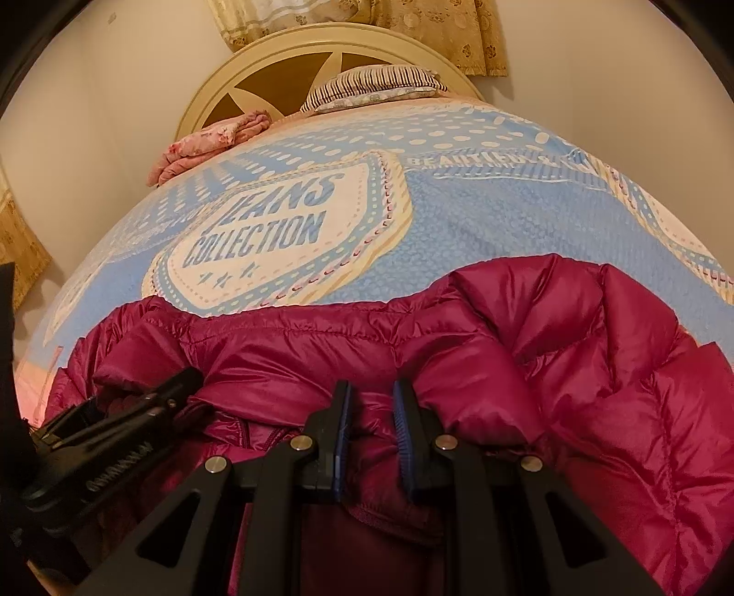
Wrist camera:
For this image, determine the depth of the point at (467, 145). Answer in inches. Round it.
14 inches
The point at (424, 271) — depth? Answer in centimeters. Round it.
17 centimeters
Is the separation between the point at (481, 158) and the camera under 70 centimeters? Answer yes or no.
yes
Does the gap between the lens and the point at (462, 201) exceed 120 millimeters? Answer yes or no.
yes
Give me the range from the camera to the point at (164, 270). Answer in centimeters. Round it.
27 centimeters
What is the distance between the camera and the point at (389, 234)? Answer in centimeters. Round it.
21 centimeters
